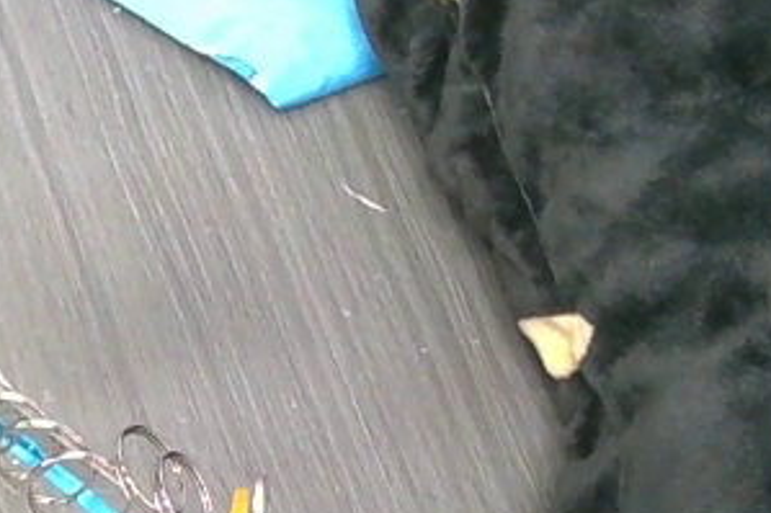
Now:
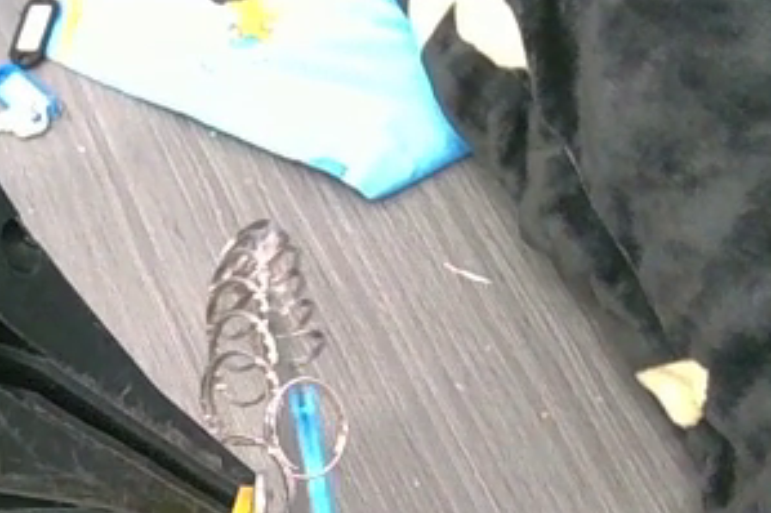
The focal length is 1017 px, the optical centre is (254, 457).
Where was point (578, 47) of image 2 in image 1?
out of view
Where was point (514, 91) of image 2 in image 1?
[440, 20]
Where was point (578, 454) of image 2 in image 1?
[452, 393]
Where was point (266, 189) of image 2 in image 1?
[169, 79]
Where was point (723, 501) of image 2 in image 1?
[585, 453]
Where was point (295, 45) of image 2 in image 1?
out of view
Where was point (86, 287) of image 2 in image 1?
out of view
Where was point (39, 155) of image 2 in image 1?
out of view
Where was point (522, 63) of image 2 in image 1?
out of view
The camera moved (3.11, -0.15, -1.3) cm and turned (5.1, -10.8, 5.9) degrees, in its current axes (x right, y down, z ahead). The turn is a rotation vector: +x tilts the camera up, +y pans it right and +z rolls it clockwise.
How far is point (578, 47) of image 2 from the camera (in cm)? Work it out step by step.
Same point in image 1: out of view, so can't triangulate
Depth by eye: about 42.2 cm
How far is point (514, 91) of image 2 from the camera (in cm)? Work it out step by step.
Same point in image 1: (440, 20)
Lens distortion: small
Without the rotation = (440, 20) rotated by (-5.1, 10.8, -5.9) degrees = (594, 78)
Shift in x = 594 - 514 = 80 px
Pixels from centre = 594 - 254 = 340 px
Depth = (focal length * move right - pixels from centre * move ahead) / shift = (1017 * 3.11 - 340 * (-1.3)) / 80 = (3162.87 - (-442)) / 80 = 3604.87 / 80 = 45.1 cm
